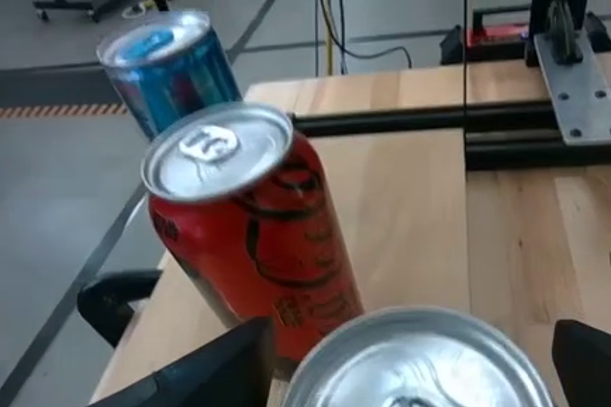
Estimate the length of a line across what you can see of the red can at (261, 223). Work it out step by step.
True span ≈ 6.1 cm
Edges: (190, 278), (324, 175)
Apparent span = √((324 − 190)² + (278 − 175)²) = 169 px
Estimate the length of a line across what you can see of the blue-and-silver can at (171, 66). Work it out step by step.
True span ≈ 5.0 cm
Edges: (117, 91), (220, 45)
Apparent span = √((220 − 117)² + (91 − 45)²) = 113 px
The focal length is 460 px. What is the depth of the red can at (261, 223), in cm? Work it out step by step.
Distance = focal length × true span / apparent span = 460 × 6.1 / 169 = 16.6 cm
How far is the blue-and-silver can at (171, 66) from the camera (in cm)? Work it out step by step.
Distance = focal length × true span / apparent span = 460 × 5.0 / 113 = 20.4 cm
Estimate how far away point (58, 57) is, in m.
2.948
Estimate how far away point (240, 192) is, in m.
0.144
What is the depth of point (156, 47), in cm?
19.9
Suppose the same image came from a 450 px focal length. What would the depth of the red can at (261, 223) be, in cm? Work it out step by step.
Distance = focal length × true span / apparent span = 450 × 6.1 / 169 = 16.2 cm
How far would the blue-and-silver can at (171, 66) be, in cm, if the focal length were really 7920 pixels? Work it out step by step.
Distance = focal length × true span / apparent span = 7920 × 5.0 / 113 = 350.4 cm
